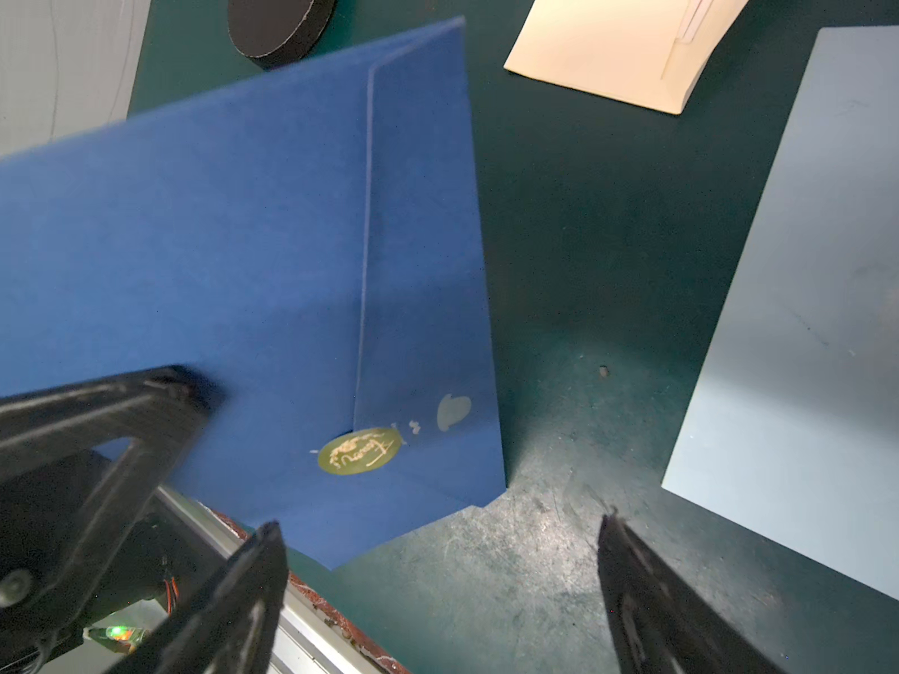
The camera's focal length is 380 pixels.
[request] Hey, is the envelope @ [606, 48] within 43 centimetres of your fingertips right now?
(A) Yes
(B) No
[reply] (A) Yes
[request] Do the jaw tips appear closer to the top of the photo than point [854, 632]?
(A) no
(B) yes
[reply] (B) yes
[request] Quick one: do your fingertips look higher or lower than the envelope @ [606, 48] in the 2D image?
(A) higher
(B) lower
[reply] (B) lower
